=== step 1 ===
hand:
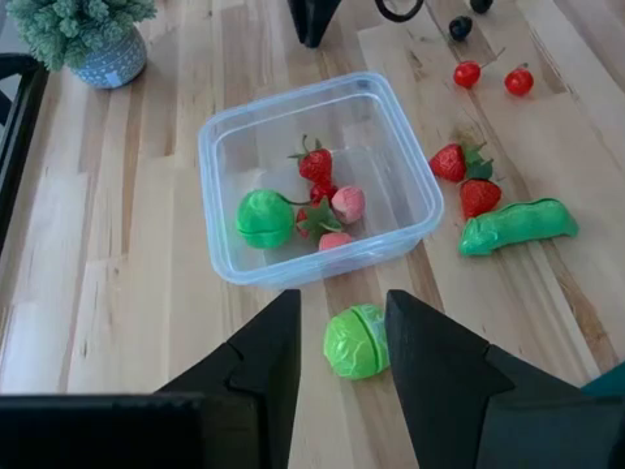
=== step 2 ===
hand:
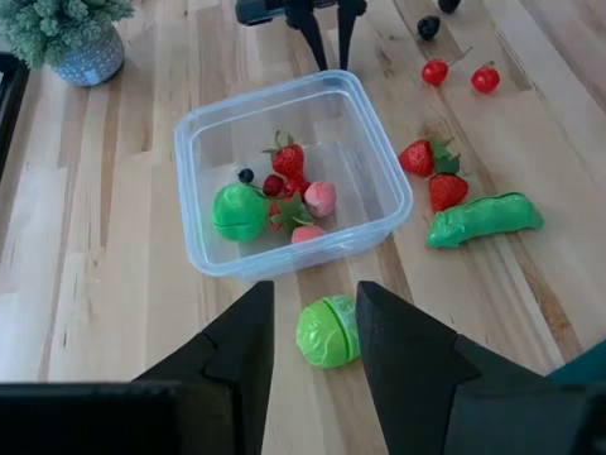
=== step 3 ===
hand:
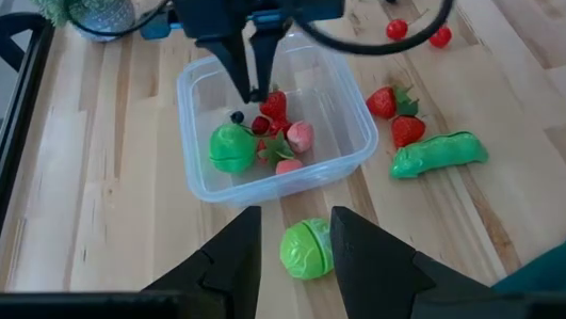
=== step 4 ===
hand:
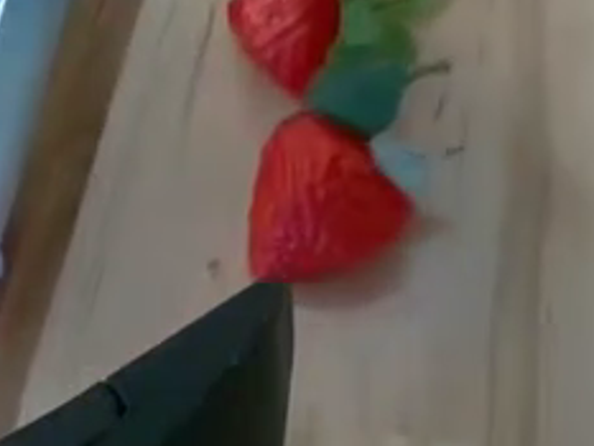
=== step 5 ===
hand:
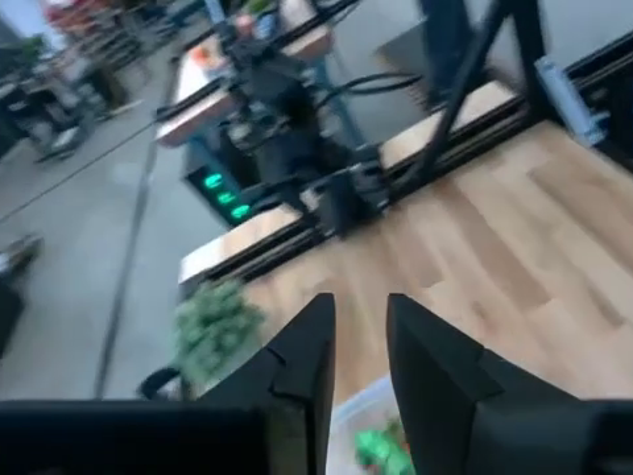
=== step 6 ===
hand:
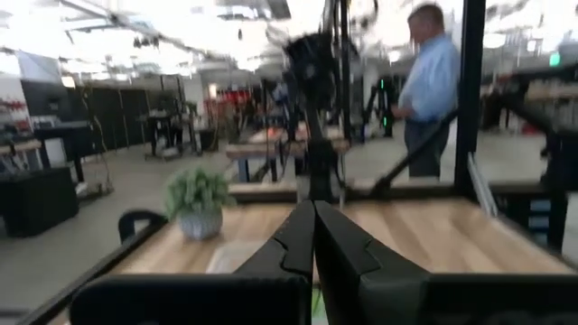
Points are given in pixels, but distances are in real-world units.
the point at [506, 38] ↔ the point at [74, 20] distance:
6533 millimetres
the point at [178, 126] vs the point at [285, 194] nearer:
the point at [285, 194]
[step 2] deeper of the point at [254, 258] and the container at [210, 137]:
the container at [210, 137]
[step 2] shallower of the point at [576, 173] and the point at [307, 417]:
the point at [307, 417]
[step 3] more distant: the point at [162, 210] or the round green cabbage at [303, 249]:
the point at [162, 210]
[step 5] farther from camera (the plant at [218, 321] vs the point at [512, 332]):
the plant at [218, 321]
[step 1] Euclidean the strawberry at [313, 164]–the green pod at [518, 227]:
174 millimetres
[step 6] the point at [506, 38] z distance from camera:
4287 millimetres
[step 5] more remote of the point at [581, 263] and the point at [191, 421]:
the point at [581, 263]
